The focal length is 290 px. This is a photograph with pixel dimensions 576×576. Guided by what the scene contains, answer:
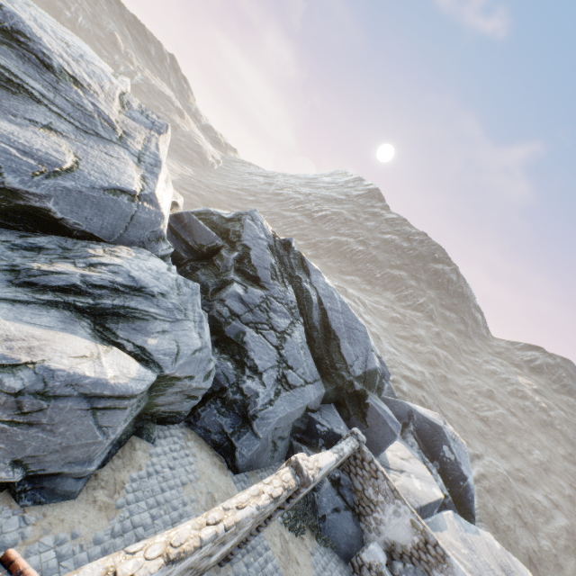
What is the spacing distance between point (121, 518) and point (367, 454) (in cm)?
911

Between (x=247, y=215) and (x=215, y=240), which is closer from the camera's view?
(x=215, y=240)

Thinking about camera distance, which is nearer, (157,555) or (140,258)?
(157,555)

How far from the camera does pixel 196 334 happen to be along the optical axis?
907 cm

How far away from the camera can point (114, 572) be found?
311 centimetres

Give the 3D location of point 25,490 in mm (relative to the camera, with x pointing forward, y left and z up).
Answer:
(5426, 4943, -3807)

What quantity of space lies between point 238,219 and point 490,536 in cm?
2186

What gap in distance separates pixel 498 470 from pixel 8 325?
165ft

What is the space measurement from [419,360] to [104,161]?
5691 centimetres

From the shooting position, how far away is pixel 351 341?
16125 mm

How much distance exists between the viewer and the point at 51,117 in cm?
932

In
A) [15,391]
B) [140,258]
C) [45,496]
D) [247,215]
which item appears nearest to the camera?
[15,391]

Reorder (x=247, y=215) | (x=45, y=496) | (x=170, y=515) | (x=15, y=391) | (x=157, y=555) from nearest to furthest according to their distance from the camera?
(x=157, y=555), (x=15, y=391), (x=45, y=496), (x=170, y=515), (x=247, y=215)

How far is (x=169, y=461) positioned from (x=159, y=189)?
963cm

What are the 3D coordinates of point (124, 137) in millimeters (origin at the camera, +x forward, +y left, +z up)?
(11508, 6527, 6024)

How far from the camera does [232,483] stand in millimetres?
9516

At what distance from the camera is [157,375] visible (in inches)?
280

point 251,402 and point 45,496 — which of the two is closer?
point 45,496

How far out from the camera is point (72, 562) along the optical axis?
17.3 ft

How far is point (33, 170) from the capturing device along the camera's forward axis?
7.50 meters

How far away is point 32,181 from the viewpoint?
23.8ft

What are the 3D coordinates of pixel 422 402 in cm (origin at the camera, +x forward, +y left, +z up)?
(3841, -1794, -1530)

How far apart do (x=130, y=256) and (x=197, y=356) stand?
4173 millimetres
